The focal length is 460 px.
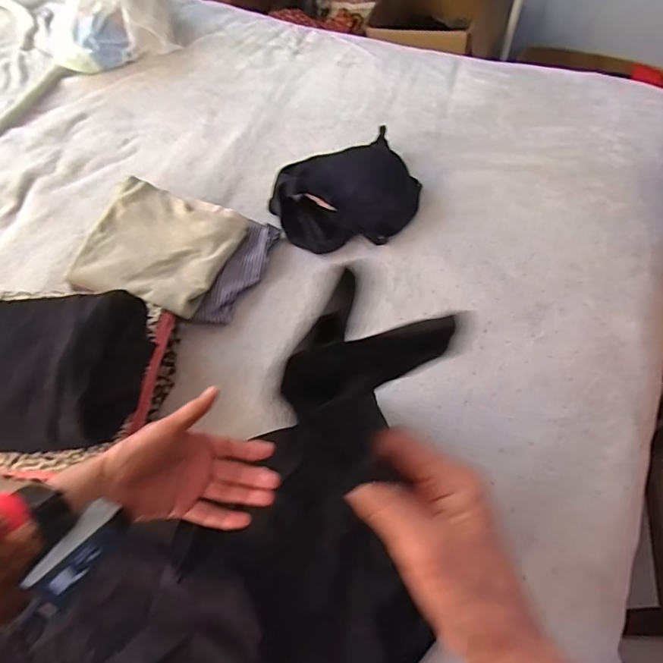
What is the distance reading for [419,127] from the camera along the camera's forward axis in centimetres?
75.6

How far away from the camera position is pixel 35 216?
0.696 metres

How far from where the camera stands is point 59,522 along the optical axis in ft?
1.087

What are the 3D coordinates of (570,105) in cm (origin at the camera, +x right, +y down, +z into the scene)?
(39.4, -37.2, 75.9)

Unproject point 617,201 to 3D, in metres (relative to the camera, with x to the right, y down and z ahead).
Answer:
(0.411, -0.187, 0.662)

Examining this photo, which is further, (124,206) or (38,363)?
(124,206)

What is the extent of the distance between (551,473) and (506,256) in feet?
0.950

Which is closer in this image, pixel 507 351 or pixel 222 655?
pixel 222 655

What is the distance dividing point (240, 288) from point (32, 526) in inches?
13.85

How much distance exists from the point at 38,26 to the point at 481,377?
1.053 meters

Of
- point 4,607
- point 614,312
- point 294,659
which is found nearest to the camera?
point 4,607

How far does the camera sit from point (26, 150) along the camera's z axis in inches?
29.51

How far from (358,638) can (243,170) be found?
2.100 ft

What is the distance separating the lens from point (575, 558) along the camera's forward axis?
1.489 feet

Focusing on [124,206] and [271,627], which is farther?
[124,206]

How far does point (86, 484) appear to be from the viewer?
0.362 m

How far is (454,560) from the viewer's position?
0.220 m

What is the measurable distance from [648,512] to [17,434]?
0.954 meters

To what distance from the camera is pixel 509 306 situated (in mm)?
592

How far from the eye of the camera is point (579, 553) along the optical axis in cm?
45.6

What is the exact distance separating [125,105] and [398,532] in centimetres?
86.1

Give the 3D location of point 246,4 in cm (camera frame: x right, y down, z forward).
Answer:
(-24.0, -92.2, 129.7)

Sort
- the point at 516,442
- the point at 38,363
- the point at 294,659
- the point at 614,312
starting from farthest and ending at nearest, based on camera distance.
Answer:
the point at 614,312
the point at 516,442
the point at 38,363
the point at 294,659
